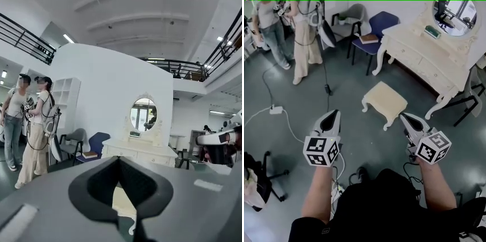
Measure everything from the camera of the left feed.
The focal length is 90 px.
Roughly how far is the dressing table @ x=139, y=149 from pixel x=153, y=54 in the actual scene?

~5.68m

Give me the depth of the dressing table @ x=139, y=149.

Close to 1.00m.

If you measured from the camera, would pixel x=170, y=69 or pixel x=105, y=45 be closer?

Pixel x=170, y=69.

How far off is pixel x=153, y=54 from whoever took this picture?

Close to 4.19m.

